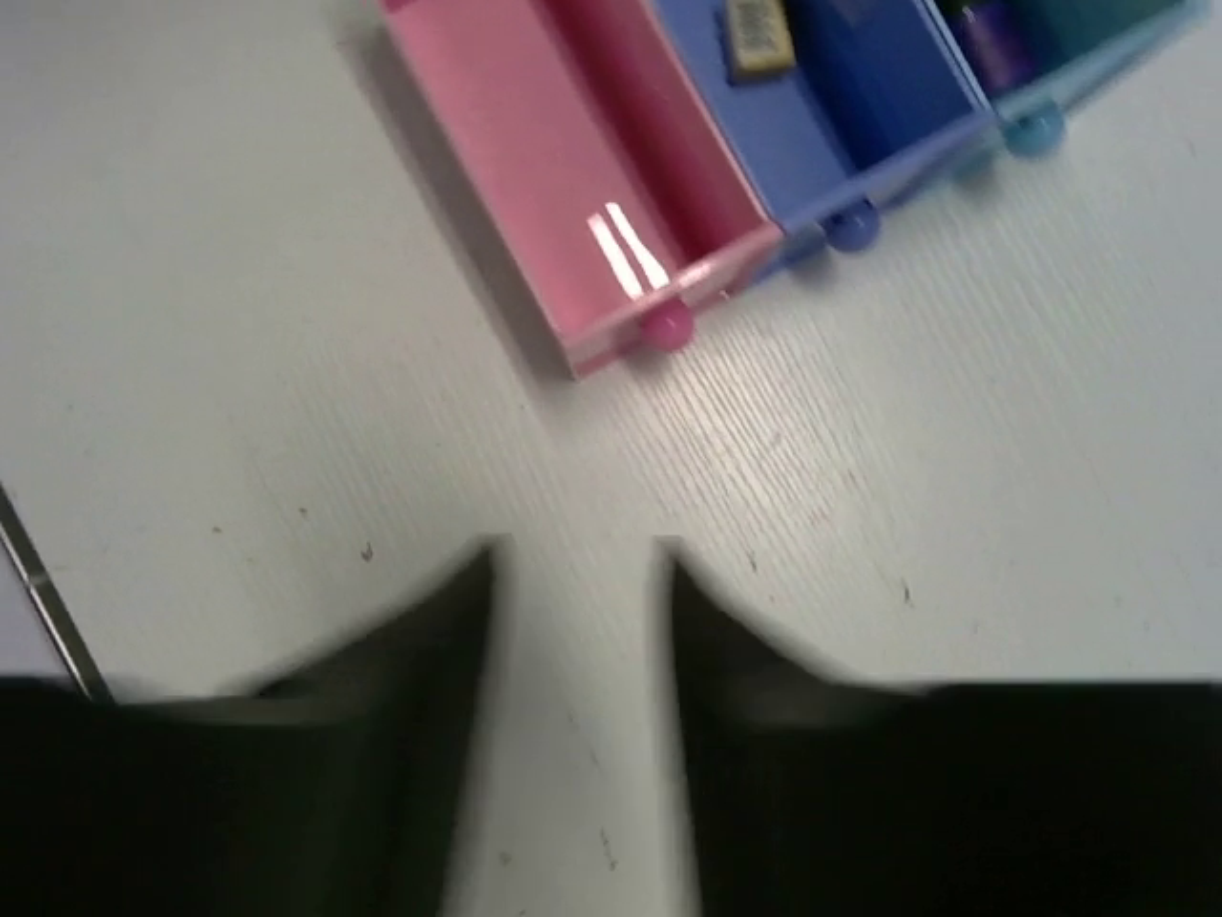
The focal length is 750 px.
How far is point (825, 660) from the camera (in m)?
0.293
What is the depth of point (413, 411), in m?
0.295
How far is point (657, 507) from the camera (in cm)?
29.4
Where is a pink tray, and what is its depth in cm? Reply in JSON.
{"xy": [604, 172], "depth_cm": 29.4}
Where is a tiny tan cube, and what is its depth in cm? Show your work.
Position in the image: (757, 29)
Endpoints: (728, 43), (790, 32)
Apparent size = √((790 - 728)² + (43 - 32)²) = 63 px
Actual size ≈ 2.4 cm
Distance from the camera = focal length · actual size / apparent size = 750 · 2.4 / 63 = 28.6 cm
